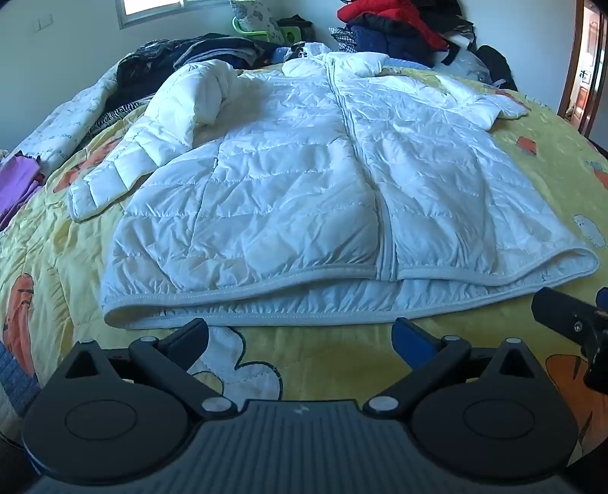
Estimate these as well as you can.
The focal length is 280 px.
Q: How far are the spot at (121, 62) and the yellow cartoon bedspread at (342, 365) from each other?
A: It's about 1.166 m.
Q: Give me the range from the camera to the spot at (465, 212).
A: Looks like 0.231 m.
Q: How far does the spot at (245, 268) lie from the point of view of this shot?
A: Maybe 0.199 m.
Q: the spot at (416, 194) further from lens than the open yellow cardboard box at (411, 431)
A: I don't see the open yellow cardboard box anywhere in the frame.
Q: Where in the image can you see the white quilted puffer jacket?
A: (304, 182)
